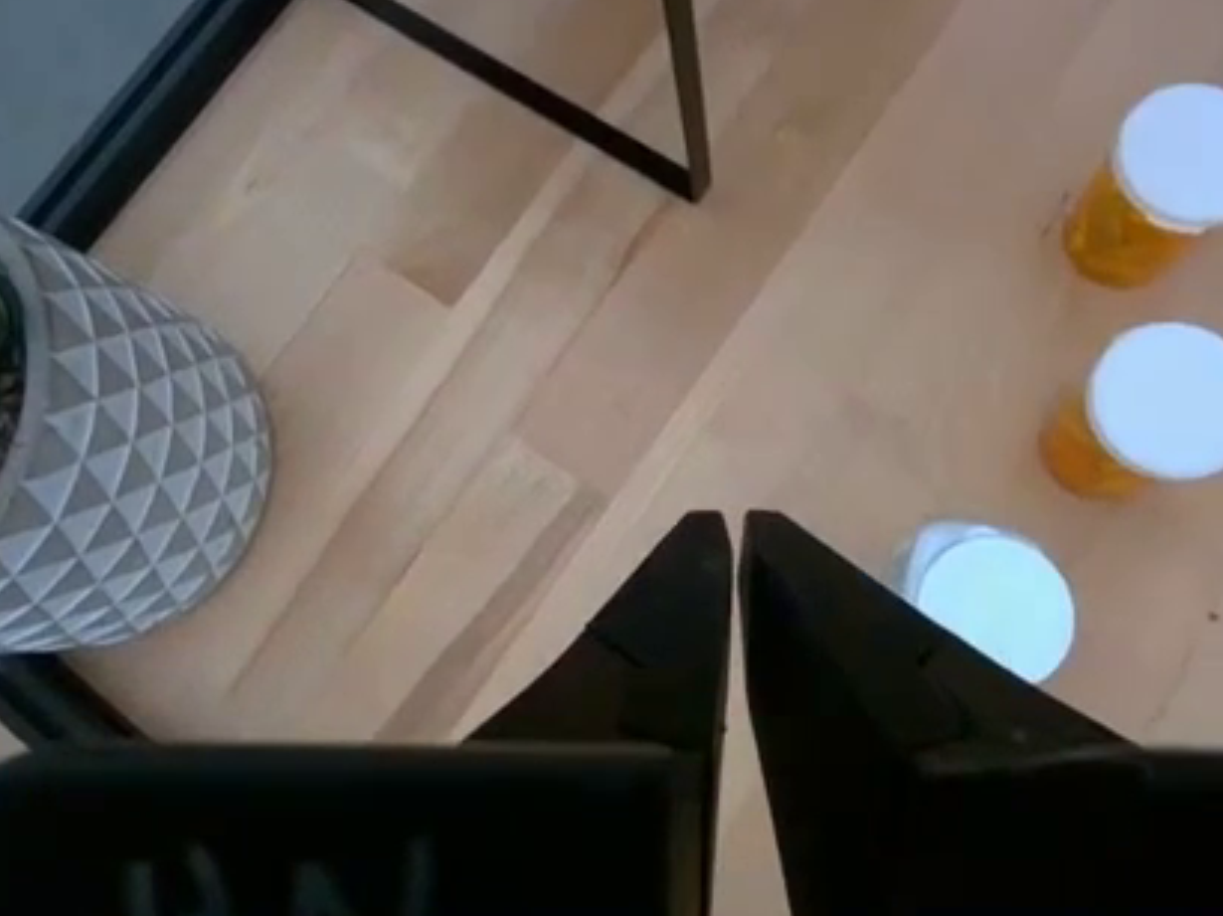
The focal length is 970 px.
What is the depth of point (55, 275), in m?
0.26
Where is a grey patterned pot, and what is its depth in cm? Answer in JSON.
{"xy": [102, 541], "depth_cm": 27.1}
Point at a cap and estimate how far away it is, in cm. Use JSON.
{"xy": [1176, 398], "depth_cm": 26.6}
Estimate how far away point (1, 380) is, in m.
0.24
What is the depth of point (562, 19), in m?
0.39
